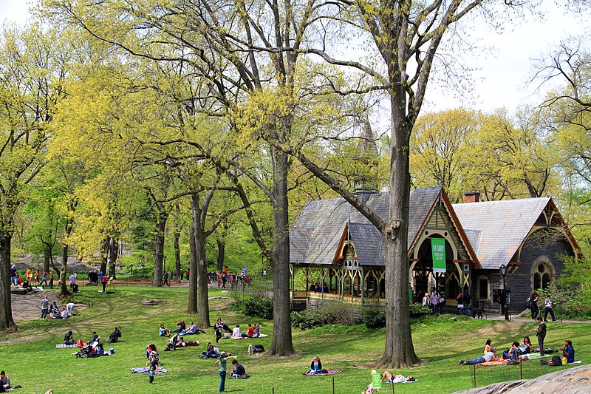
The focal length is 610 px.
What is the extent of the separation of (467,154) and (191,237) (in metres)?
29.2

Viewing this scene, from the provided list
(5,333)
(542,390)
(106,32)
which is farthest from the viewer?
(5,333)

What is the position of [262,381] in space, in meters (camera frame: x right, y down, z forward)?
(-1.13, 6.34, 20.98)

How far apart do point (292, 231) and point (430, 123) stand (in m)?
26.4

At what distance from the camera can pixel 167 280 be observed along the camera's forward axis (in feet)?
184

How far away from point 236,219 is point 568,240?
82.5 ft

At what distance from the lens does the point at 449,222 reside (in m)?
35.7

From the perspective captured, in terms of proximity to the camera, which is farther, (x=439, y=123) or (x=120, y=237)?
(x=439, y=123)

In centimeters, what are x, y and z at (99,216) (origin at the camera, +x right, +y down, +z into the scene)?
(-758, 77, 2350)

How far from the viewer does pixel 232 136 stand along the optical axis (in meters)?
24.2

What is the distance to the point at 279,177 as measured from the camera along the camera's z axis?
25.5m

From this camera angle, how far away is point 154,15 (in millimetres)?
21266

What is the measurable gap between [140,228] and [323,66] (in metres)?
40.9

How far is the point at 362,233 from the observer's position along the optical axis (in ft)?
122

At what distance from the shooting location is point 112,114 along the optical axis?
23.9 meters

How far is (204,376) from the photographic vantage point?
2295 centimetres

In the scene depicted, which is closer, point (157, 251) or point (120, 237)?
point (120, 237)

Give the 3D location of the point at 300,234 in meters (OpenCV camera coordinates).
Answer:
(0.34, 2.67, 43.06)

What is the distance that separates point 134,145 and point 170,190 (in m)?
13.1

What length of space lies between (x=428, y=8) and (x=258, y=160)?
12.1 meters

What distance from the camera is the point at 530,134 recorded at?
182 feet

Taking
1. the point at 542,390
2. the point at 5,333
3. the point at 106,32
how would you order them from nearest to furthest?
the point at 542,390
the point at 106,32
the point at 5,333

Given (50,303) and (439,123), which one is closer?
(50,303)
